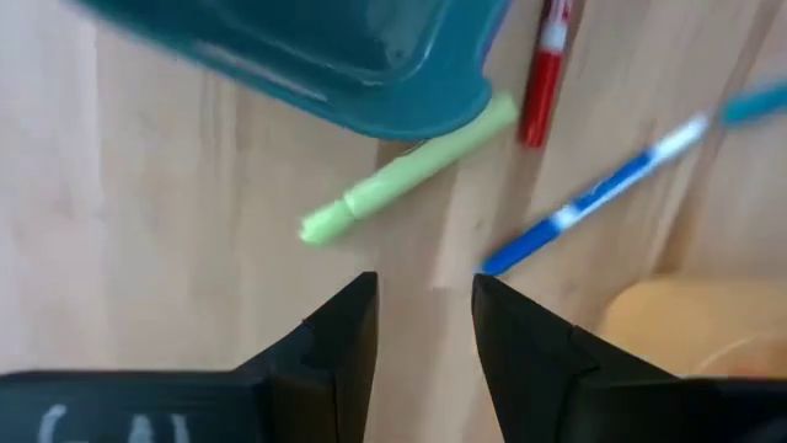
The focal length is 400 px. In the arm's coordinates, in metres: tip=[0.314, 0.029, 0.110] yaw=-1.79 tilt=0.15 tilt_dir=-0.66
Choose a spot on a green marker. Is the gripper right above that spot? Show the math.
Green marker: at (402, 174)
Where the gripper would land: (402, 218)
Offset right in the picture ≈ -0.001 m
Offset up in the picture ≈ 0.024 m
Picture right, in the arm's axes = (cos(yaw), sin(yaw)) = (cos(-1.79), sin(-1.79)) = (-0.217, -0.976)
Picture up, in the arm's axes = (-sin(yaw), cos(yaw)) = (0.976, -0.217)
Move = offset right · picture right + offset up · picture up = -0.001 · (-0.217, -0.976) + 0.024 · (0.976, -0.217) = (0.024, -0.004) m
Goal = tip + move = (0.314, 0.029) + (0.024, -0.004) = (0.338, 0.025) m
Length of the move = √(0.024² + (-0.004)²) = 0.024 m
Lined up (within 0.02 m)? 0.024 ≥ 0.02, so no
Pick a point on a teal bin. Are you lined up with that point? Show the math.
Teal bin: at (373, 62)
Where the gripper would land: (402, 218)
Offset right in the picture ≈ -0.015 m
Offset up in the picture ≈ 0.077 m
Picture right, in the arm's axes = (cos(yaw), sin(yaw)) = (cos(-1.79), sin(-1.79)) = (-0.217, -0.976)
Picture up, in the arm's axes = (-sin(yaw), cos(yaw)) = (0.976, -0.217)
Move = offset right · picture right + offset up · picture up = -0.015 · (-0.217, -0.976) + 0.077 · (0.976, -0.217) = (0.078, -0.002) m
Goal = tip + move = (0.314, 0.029) + (0.078, -0.002) = (0.392, 0.027) m
Length of the move = √(0.078² + (-0.002)²) = 0.078 m
Lined up (within 0.02 m)? 0.078 ≥ 0.02, so no
